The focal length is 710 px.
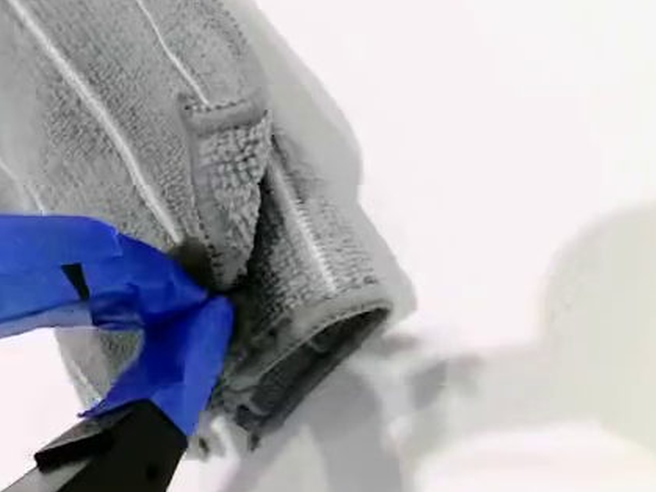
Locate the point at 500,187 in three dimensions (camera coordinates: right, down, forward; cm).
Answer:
(3.6, -1.2, 15.2)

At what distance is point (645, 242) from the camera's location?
0.143 metres

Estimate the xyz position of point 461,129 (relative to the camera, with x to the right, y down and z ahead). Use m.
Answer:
(0.028, -0.025, 0.153)

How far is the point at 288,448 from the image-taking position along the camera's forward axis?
0.619ft

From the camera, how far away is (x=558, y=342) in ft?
0.506

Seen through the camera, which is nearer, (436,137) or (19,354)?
(436,137)

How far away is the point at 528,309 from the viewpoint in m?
0.155

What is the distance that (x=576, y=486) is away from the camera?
0.160 m

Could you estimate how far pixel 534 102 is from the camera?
0.146 metres

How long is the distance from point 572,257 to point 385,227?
0.133 feet

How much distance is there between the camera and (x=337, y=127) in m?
0.163

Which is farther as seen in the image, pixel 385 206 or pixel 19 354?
pixel 19 354

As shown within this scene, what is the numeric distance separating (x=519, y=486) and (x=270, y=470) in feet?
0.215

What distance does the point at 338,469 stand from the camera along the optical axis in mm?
184

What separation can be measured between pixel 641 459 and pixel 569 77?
3.14 inches

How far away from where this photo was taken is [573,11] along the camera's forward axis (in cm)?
13.9

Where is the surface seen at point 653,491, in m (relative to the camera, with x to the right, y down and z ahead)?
(0.067, 0.051, 0.153)

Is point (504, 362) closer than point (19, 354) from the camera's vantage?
Yes

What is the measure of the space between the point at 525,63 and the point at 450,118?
0.018 meters

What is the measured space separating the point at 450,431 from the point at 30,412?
0.448 ft

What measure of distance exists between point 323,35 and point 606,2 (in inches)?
2.28
